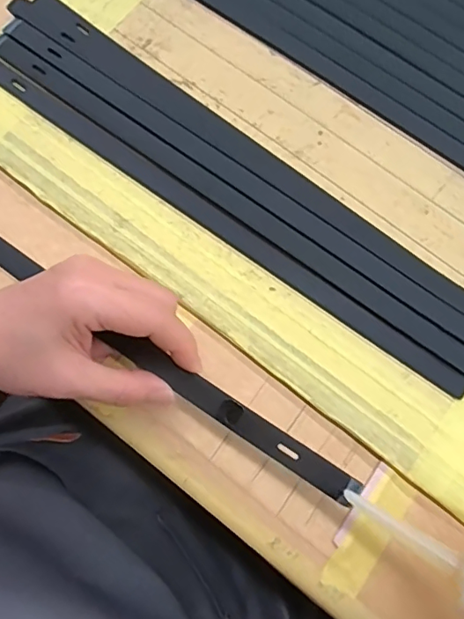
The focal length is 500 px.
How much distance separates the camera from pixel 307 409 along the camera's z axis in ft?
1.069

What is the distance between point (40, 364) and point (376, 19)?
35.6 centimetres

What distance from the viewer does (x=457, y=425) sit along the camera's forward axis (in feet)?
1.030

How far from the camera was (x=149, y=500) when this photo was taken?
43.0 cm

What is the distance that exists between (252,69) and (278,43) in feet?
0.124

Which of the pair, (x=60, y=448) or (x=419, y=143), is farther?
(x=60, y=448)

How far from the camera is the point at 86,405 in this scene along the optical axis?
1.059ft

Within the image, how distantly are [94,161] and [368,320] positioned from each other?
8.55 inches

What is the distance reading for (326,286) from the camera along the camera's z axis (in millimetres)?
335

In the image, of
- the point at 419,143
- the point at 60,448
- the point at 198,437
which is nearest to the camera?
the point at 198,437

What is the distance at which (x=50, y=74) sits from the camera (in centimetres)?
35.8

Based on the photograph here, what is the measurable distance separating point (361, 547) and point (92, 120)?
1.085ft

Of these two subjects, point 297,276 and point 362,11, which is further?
point 362,11

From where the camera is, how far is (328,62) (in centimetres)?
38.0

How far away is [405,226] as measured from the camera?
1.131 ft

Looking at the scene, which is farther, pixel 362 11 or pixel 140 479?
pixel 140 479

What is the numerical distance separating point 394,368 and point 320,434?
0.208 feet

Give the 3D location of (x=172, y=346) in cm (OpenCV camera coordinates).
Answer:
(-3.3, 2.0, 27.7)

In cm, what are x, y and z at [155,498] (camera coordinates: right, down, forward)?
(-6.5, 16.2, 43.8)

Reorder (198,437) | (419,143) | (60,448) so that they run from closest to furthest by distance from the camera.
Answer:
(198,437)
(419,143)
(60,448)

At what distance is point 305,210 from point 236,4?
7.09 inches

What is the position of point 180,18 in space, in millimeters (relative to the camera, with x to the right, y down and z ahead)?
(-39, -223, 379)

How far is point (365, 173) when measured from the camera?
1.151ft
